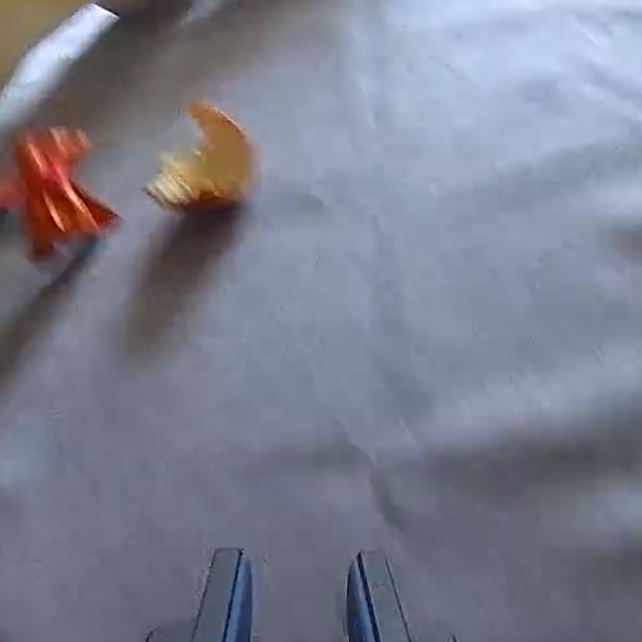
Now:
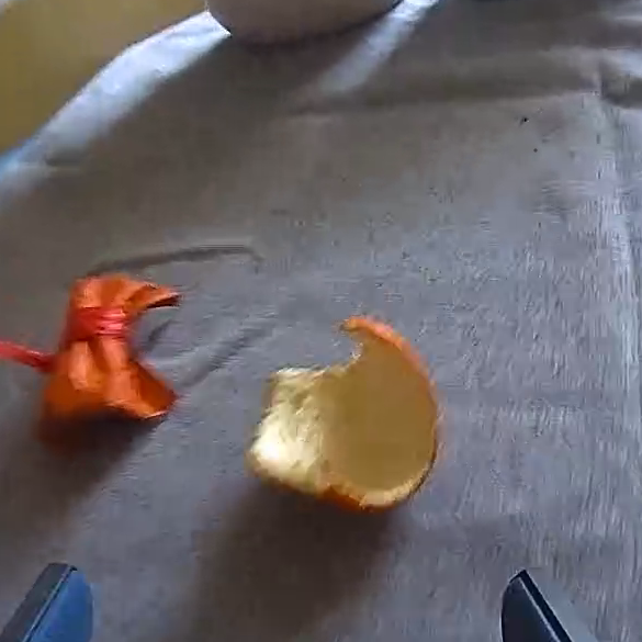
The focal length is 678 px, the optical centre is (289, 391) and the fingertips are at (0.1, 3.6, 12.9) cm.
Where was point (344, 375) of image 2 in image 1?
[197, 144]
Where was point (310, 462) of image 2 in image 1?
[186, 188]
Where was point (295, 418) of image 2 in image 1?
[172, 174]
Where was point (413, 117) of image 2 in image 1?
[237, 19]
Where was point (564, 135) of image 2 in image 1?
out of view
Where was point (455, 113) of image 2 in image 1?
[268, 10]
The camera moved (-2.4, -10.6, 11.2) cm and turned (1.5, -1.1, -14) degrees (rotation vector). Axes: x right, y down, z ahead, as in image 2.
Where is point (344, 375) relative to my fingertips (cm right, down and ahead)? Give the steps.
In image 1: (197, 144)
Lens distortion: too large to triangulate
Depth ≈ 17.6 cm
Right of the camera = (x − centre x) × depth ÷ focal length = (344 − 289) × 17.6 ÷ 678 = 1.4 cm
Down from the camera = (y − centre y) × depth ÷ focal length = (375 − 391) × 17.6 ÷ 678 = -0.4 cm
Offset = (right, down, depth) − fingertips = (1.4, -0.4, 17.6) − (0.1, 3.6, 12.9) = (1.3, -4.0, 4.7) cm
Between the fingers? no
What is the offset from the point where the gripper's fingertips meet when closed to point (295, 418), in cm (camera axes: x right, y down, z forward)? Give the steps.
In image 1: (172, 174)
Lens distortion: too large to triangulate
Depth ≈ 17.7 cm
Right of the camera = (x − centre x) × depth ÷ focal length = (295 − 289) × 17.7 ÷ 678 = 0.2 cm
Down from the camera = (y − centre y) × depth ÷ focal length = (418 − 391) × 17.7 ÷ 678 = 0.7 cm
Offset = (right, down, depth) − fingertips = (0.2, 0.7, 17.7) − (0.1, 3.6, 12.9) = (0.1, -2.9, 4.8) cm
Between the fingers? no
